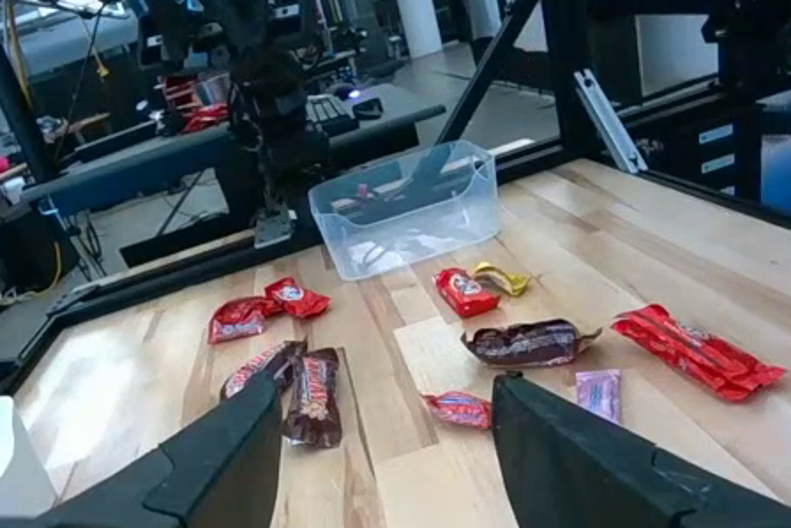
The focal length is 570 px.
1. After going 70 centimetres forward, am I still short of the dark brown candy at pixel (x=274, y=361)? (Y/N)
N
2. After going 20 centimetres forward, am I still short of the brown-wrapped candy at pixel (x=546, y=343)? (Y/N)
Y
3. After going 47 centimetres forward, am I still short of the yellow candy at pixel (x=511, y=283)? (Y/N)
N
4. Is the brown-wrapped candy at pixel (x=546, y=343) left or right of the robot hand?
right
5. Does aligning the hand with the dark brown candy at pixel (x=274, y=361) involve moving right? (Y/N)
N
